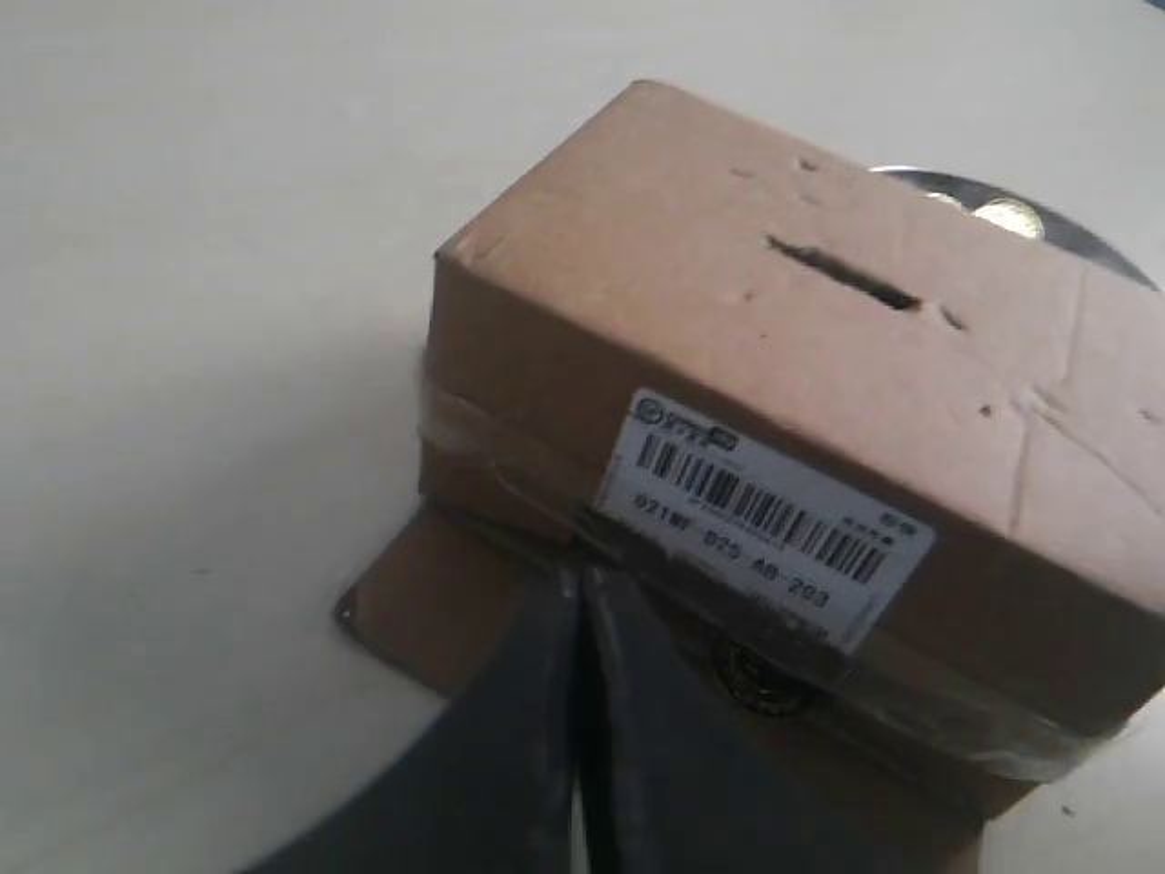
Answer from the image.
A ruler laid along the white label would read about 7.5 centimetres.
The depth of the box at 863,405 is 21.5 centimetres.
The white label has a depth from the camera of 21.9 centimetres.
